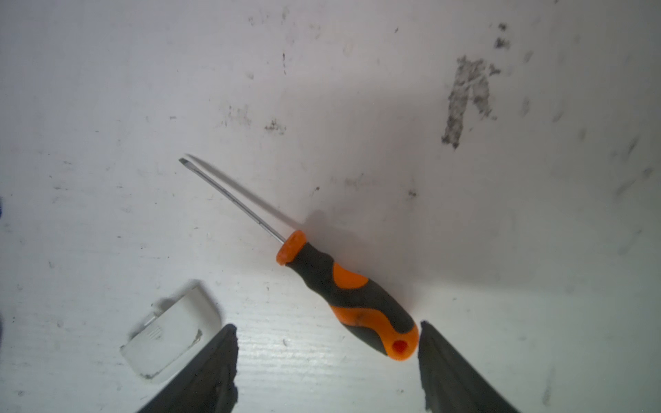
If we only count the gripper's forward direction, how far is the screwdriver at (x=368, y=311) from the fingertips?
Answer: approx. 1.5 cm
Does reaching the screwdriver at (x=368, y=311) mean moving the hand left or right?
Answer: right
